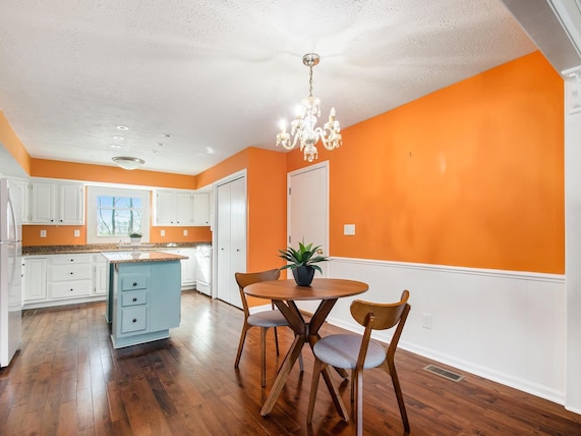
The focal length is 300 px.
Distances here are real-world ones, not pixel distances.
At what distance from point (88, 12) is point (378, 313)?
7.82 ft

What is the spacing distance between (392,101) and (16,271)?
403cm

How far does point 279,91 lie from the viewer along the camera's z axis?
277 cm

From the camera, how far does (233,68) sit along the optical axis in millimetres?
2399

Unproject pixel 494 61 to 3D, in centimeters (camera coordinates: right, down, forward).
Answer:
(160, -122, 228)

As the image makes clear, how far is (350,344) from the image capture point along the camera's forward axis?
186cm

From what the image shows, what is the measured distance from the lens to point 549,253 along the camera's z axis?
2062 millimetres

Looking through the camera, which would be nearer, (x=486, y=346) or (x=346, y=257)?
(x=486, y=346)

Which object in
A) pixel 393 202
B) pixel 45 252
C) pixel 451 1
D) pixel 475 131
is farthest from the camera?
pixel 45 252

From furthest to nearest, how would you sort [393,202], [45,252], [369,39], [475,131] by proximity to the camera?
1. [45,252]
2. [393,202]
3. [475,131]
4. [369,39]

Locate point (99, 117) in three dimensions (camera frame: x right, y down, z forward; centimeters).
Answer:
(-214, -112, 340)

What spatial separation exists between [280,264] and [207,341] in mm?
1671

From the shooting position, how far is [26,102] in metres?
3.00

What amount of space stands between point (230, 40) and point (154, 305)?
8.96 ft

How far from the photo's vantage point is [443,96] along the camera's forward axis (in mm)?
2714

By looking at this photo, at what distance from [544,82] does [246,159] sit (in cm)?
348

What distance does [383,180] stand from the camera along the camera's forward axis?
3232 mm

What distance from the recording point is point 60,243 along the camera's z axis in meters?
5.62

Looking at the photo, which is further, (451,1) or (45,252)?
(45,252)

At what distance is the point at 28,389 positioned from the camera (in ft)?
7.61

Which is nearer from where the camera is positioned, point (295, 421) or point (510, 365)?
point (295, 421)

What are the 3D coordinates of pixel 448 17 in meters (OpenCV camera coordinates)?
(0.98, -1.24, 1.81)

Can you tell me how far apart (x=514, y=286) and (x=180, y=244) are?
5.95 metres
